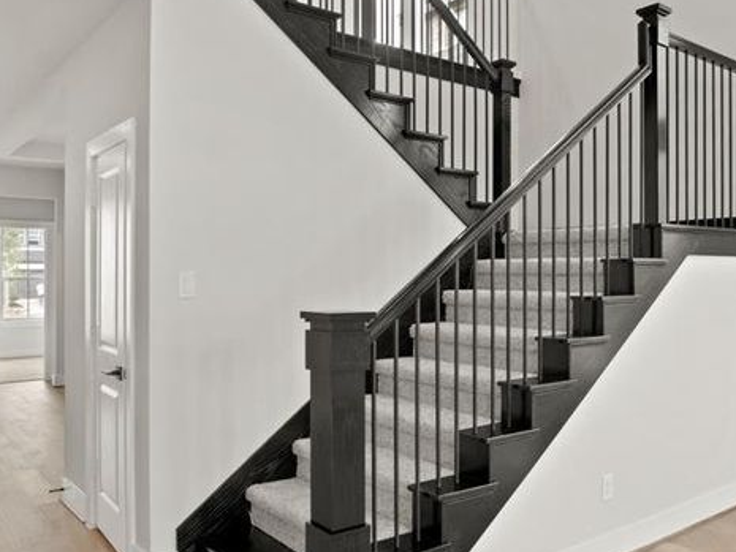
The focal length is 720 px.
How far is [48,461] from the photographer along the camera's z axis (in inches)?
213

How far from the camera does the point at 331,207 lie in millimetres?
3773

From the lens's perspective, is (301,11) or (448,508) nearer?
(448,508)

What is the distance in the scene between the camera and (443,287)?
4.28 m

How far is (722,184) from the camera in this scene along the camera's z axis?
459 centimetres

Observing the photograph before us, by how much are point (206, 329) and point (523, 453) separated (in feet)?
4.98

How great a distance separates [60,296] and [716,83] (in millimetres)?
7619

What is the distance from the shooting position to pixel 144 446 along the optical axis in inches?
128

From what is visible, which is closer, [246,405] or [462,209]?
[246,405]

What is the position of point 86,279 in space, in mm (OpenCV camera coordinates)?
(-1572, 23, 4104)

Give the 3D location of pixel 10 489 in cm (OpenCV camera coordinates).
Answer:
(-229, 137, 467)

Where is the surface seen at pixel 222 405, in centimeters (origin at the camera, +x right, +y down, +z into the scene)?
(-68, 61, 340)

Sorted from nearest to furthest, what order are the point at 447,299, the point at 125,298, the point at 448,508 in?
the point at 448,508, the point at 125,298, the point at 447,299

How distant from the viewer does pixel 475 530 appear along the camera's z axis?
2.75 m

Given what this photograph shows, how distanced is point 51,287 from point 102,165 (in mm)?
6884

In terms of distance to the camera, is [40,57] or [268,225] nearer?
[268,225]

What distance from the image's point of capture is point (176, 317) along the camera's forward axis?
3253 millimetres

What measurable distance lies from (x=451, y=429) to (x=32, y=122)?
4636mm

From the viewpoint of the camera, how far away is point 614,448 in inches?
130

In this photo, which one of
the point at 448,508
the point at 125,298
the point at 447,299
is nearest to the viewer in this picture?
the point at 448,508

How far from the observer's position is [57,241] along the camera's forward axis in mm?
9136

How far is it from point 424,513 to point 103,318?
2.06 metres

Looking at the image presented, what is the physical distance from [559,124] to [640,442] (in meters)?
3.10
